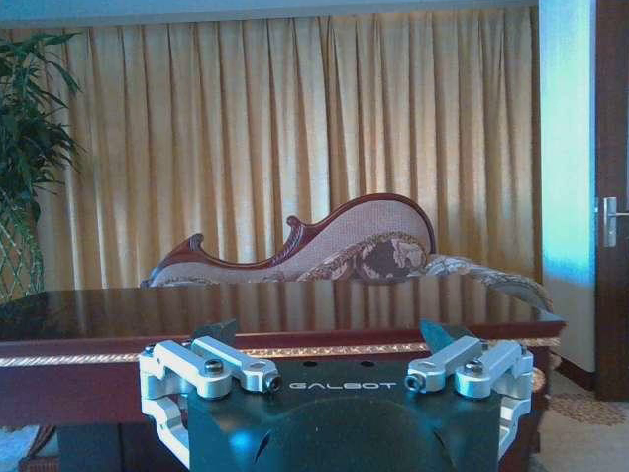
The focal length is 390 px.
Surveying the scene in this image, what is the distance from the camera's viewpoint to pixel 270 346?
643mm

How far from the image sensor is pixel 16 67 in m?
2.095

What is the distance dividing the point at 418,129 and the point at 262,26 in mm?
1313

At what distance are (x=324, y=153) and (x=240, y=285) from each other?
72.63 inches

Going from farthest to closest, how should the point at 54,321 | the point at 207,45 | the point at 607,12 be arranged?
the point at 207,45
the point at 607,12
the point at 54,321

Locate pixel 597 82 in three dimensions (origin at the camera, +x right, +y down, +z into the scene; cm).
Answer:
(136.0, -73.5, 186.2)

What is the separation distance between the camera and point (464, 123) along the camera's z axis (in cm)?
278.4

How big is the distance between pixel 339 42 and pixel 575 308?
88.51 inches

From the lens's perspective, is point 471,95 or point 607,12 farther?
point 471,95

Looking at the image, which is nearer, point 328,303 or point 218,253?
point 328,303

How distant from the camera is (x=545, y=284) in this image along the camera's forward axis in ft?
7.786

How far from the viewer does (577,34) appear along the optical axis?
198.3 cm

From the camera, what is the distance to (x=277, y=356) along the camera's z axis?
25.17 inches

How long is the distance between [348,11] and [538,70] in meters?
1.410

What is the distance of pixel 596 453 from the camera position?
5.029 ft

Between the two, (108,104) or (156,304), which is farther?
(108,104)

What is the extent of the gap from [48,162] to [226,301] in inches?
83.24

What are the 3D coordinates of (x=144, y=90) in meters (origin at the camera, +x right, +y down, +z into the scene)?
(-1.204, -1.027, 2.718)

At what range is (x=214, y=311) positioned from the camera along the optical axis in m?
0.778

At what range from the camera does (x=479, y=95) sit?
2769 mm

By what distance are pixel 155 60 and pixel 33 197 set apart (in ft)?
4.068

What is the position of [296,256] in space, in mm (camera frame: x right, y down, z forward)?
(-103, 118, 2247)

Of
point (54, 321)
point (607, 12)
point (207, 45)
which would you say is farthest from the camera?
point (207, 45)
